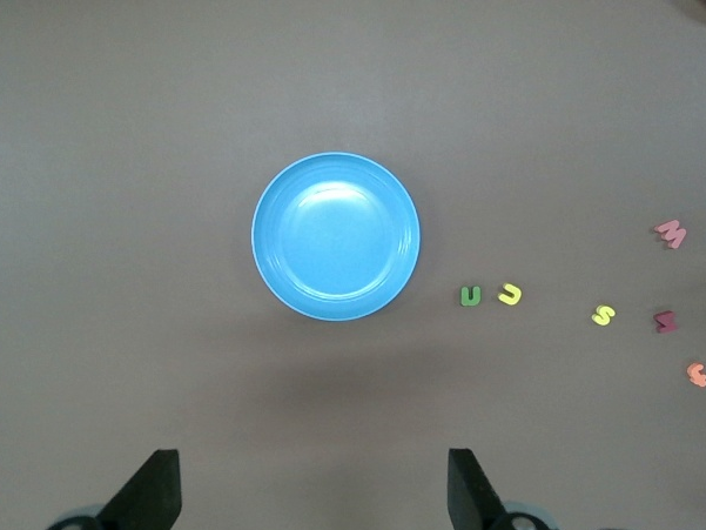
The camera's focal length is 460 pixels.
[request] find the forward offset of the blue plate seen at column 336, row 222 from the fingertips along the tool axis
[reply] Close to 0.396 m.
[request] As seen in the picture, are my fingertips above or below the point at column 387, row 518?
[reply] The fingertips appear above the point at column 387, row 518 in the picture.
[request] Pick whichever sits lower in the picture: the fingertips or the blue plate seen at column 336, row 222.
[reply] The fingertips are lower in the picture.
